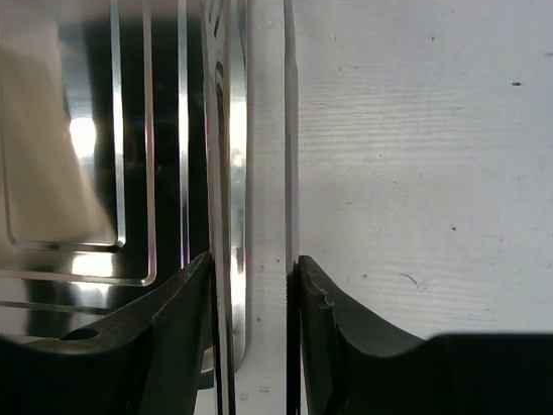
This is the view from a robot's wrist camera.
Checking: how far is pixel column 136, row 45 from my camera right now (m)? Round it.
0.25 m
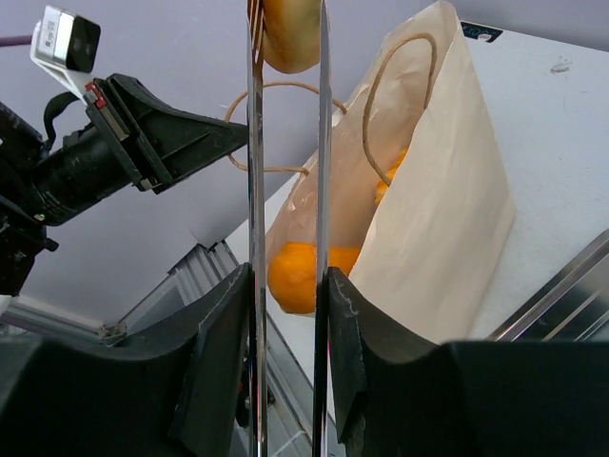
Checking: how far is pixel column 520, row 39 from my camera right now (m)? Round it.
0.68 m
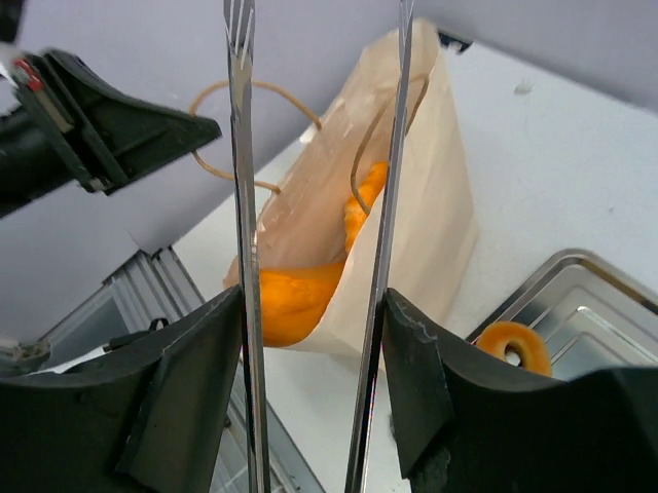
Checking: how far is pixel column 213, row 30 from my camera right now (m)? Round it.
0.63 m
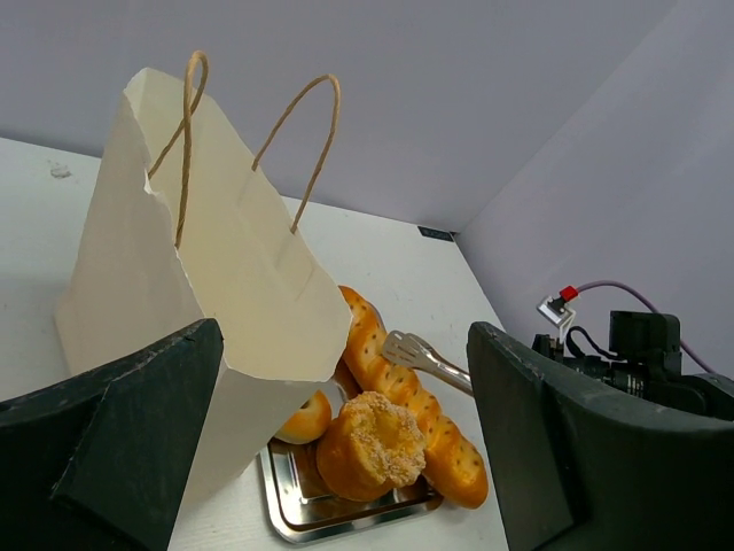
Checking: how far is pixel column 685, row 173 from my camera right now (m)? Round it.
0.77 m
